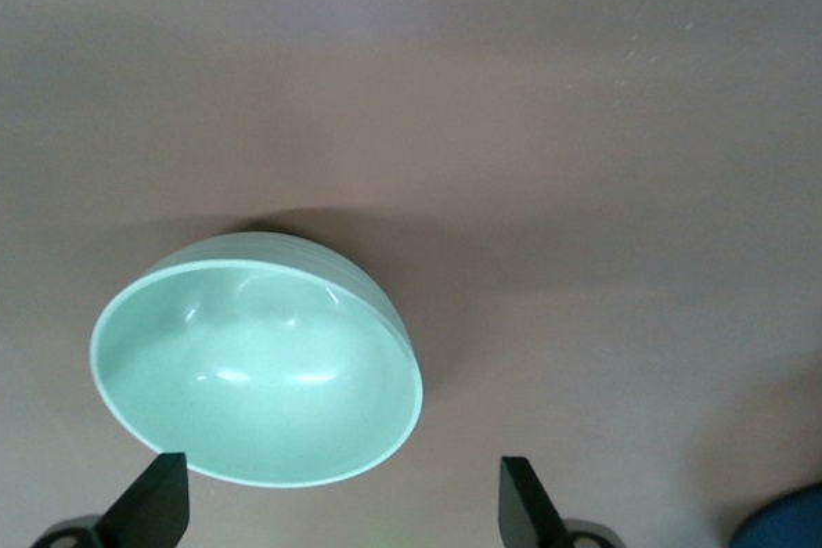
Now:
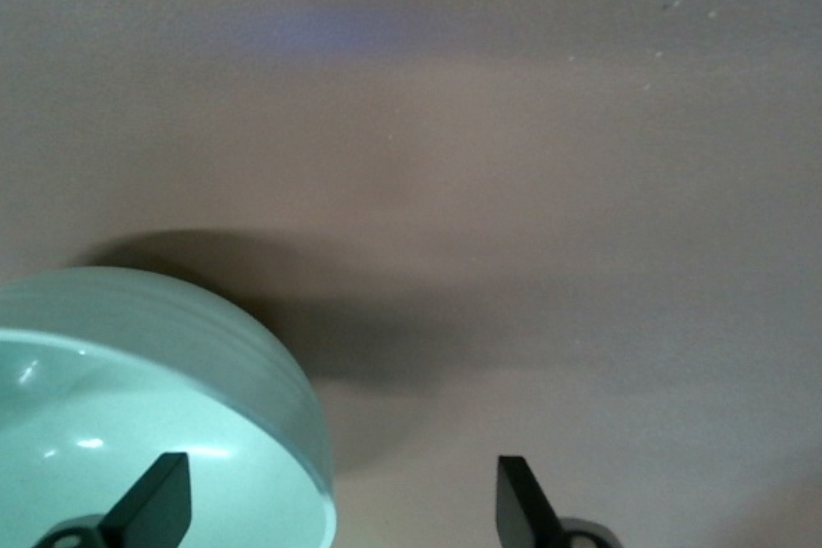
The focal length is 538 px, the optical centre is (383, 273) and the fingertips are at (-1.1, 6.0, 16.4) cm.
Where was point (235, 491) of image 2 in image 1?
[326, 411]
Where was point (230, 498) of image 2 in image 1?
[321, 417]
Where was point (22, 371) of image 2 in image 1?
[188, 312]
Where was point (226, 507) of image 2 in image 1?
[321, 421]
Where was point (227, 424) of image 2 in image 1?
[326, 355]
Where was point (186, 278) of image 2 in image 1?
[306, 240]
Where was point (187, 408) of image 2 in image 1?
[300, 342]
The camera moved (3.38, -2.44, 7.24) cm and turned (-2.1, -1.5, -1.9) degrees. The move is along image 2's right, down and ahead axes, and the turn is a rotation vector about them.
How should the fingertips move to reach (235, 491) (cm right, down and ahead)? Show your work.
Match in image 1: (326, 411)
Lens distortion: small
With the camera's turn undone = (326, 411) rotated by (2.1, 1.5, 1.9) degrees = (336, 388)
Shift in y = 388 - 491 = -103 px
Pixels from centre = 388 - 273 = 115 px
Depth = (focal length * move down - pixels from centre * move ahead) / shift = (538 * (-2.44) - 115 * 7.24) / (-103) = (-1312.72 - 832.6) / (-103) = -2145.32 / (-103) = 20.8 cm
Right of the camera = (x - centre x) * depth / focal length = (235 - 383) * 20.8 / 538 = -5.7 cm
Down from the camera = (y - centre y) * depth / focal length = (491 - 273) * 20.8 / 538 = 8.4 cm
From the fingertips = (right, down, depth) - fingertips = (-5.7, 8.4, 20.8) - (-1.1, 6.0, 16.4) = (-4.6, 2.4, 4.4) cm
Would closing now pinch that exact spot? no
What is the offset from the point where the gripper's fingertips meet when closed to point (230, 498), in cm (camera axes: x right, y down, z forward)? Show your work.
Match in image 1: (321, 417)
Lens distortion: small
With the camera's turn undone = (321, 417) rotated by (2.1, 1.5, 1.9) degrees = (331, 394)
Shift in y = 394 - 498 = -104 px
Pixels from centre = 394 - 273 = 121 px
Depth = (focal length * move down - pixels from centre * move ahead) / shift = (538 * (-2.44) - 121 * 7.24) / (-104) = (-1312.72 - 876.04) / (-104) = -2188.76 / (-104) = 21.0 cm
Right of the camera = (x - centre x) * depth / focal length = (230 - 383) * 21.0 / 538 = -6.0 cm
Down from the camera = (y - centre y) * depth / focal length = (498 - 273) * 21.0 / 538 = 8.8 cm
From the fingertips = (right, down, depth) - fingertips = (-6.0, 8.8, 21.0) - (-1.1, 6.0, 16.4) = (-4.9, 2.8, 4.6) cm
Would closing now pinch that exact spot? no
